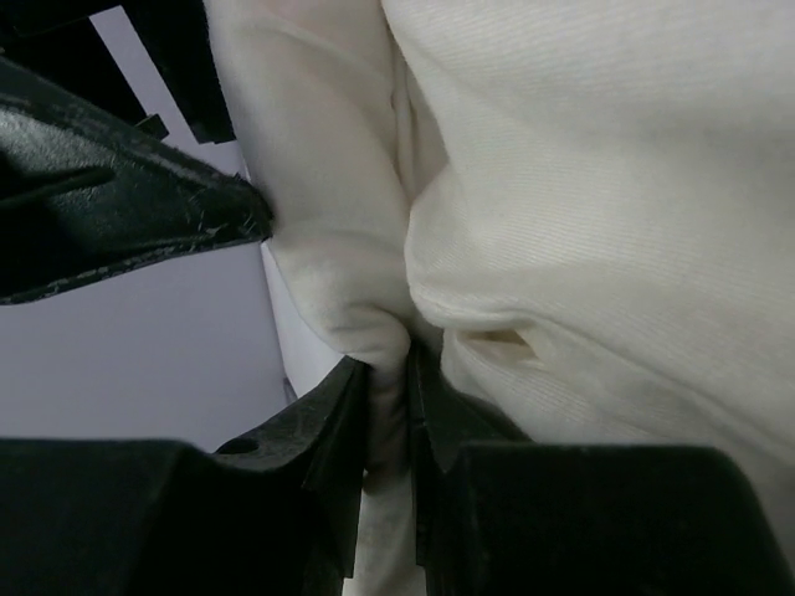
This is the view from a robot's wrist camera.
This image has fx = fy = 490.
need to line the fingers up with the fabric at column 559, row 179, which way, left or right?
right
Find the depth of the fabric. Answer in millimeters. A rough figure will do.
75
